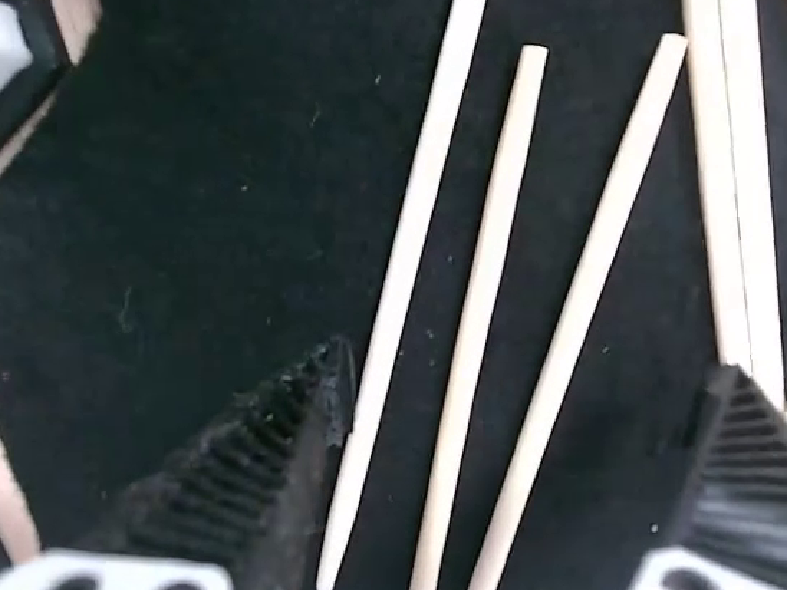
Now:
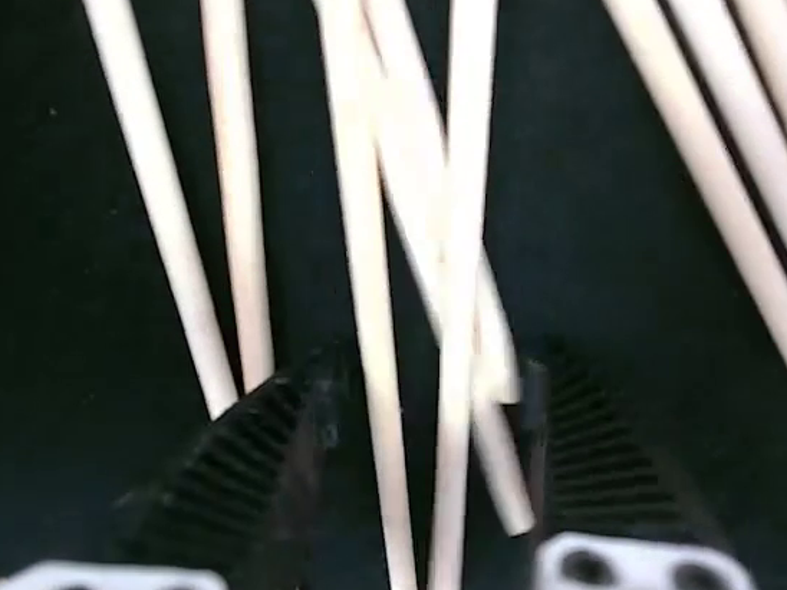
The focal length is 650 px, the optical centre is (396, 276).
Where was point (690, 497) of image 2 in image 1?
on the gripper
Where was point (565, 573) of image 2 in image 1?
on the gripper
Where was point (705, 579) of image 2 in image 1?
on the gripper
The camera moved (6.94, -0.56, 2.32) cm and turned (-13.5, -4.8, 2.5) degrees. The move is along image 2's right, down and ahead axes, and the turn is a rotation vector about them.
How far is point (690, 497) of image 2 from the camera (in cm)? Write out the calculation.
Match in image 1: it moves with the camera, so can't triangulate
Depth by eye ≈ 8.7 cm
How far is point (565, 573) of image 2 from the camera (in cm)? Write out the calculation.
Match in image 1: it moves with the camera, so can't triangulate
Depth by eye ≈ 7.7 cm
